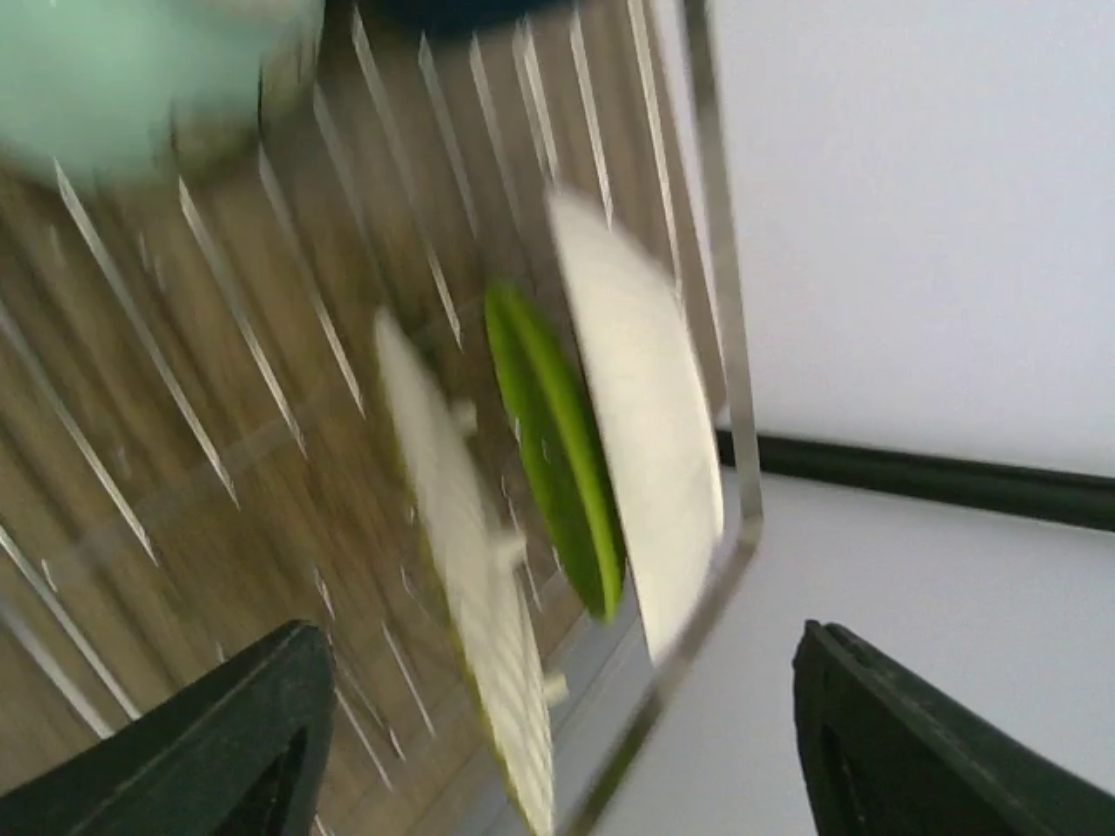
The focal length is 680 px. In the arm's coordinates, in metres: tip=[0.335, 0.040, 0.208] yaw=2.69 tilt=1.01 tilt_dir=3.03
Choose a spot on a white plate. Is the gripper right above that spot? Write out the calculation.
White plate: pixel (629, 317)
Going straight down, the gripper lands at: (33, 476)
Error right in the image ≈ 0.127 m
Error up in the image ≈ 0.047 m
Image right, in the arm's axes = (cos(yaw), sin(yaw)) = (cos(2.69), sin(2.69)) = (-0.900, 0.436)
Image up, in the arm's axes = (-sin(yaw), cos(yaw)) = (-0.436, -0.900)
Move = error right × image right + error up × image up = 0.127 × (-0.900, 0.436) + 0.047 × (-0.436, -0.900) = (-0.135, 0.013) m
Target = tip + move = (0.335, 0.040) + (-0.135, 0.013) = (0.200, 0.053) m
Distance to move = √((-0.135)² + 0.013²) = 0.136 m
Lined up (within 0.02 m)? 0.136 ≥ 0.02, so no
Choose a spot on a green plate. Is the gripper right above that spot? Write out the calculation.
Green plate: pixel (547, 404)
Going straight down, the gripper lands at: (33, 476)
Error right in the image ≈ 0.111 m
Error up in the image ≈ 0.018 m
Image right, in the arm's axes = (cos(yaw), sin(yaw)) = (cos(2.69), sin(2.69)) = (-0.900, 0.436)
Image up, in the arm's axes = (-sin(yaw), cos(yaw)) = (-0.436, -0.900)
Move = error right × image right + error up × image up = 0.111 × (-0.900, 0.436) + 0.018 × (-0.436, -0.900) = (-0.108, 0.032) m
Target = tip + move = (0.335, 0.040) + (-0.108, 0.032) = (0.227, 0.072) m
Distance to move = √((-0.108)² + 0.032²) = 0.113 m
Lined up (within 0.02 m)? 0.113 ≥ 0.02, so no
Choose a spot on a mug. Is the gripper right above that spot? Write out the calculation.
Mug: pixel (122, 91)
Going straight down, the gripper lands at: (33, 476)
Error right in the image ≈ 0.005 m
Error up in the image ≈ 0.100 m
Image right, in the arm's axes = (cos(yaw), sin(yaw)) = (cos(2.69), sin(2.69)) = (-0.900, 0.436)
Image up, in the arm's axes = (-sin(yaw), cos(yaw)) = (-0.436, -0.900)
Move = error right × image right + error up × image up = 0.005 × (-0.900, 0.436) + 0.100 × (-0.436, -0.900) = (-0.048, -0.088) m
Target = tip + move = (0.335, 0.040) + (-0.048, -0.088) = (0.287, -0.048) m
Distance to move = √((-0.048)² + (-0.088)²) = 0.100 m
Lined up (within 0.02 m)? 0.100 ≥ 0.02, so no
